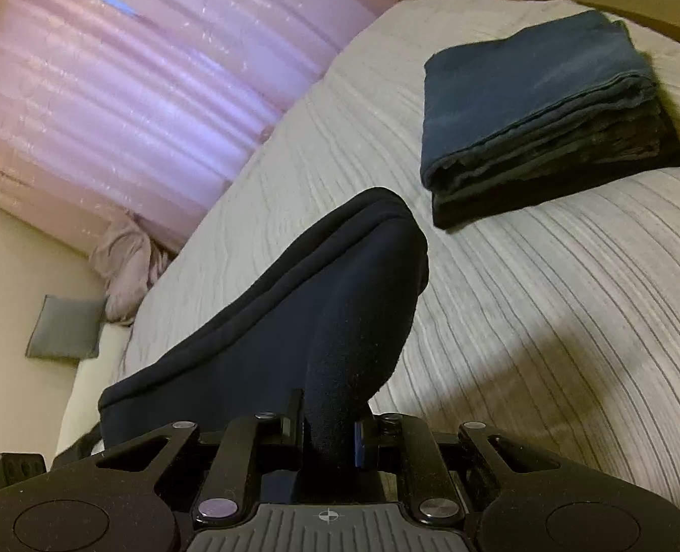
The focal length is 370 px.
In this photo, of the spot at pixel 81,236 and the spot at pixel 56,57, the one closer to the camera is the spot at pixel 56,57.
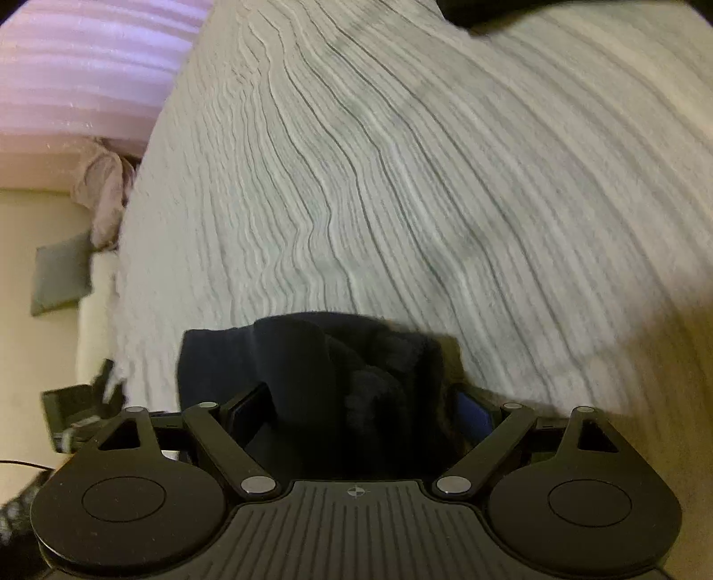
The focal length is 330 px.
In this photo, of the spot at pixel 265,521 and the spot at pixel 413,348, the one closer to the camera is the spot at pixel 265,521.
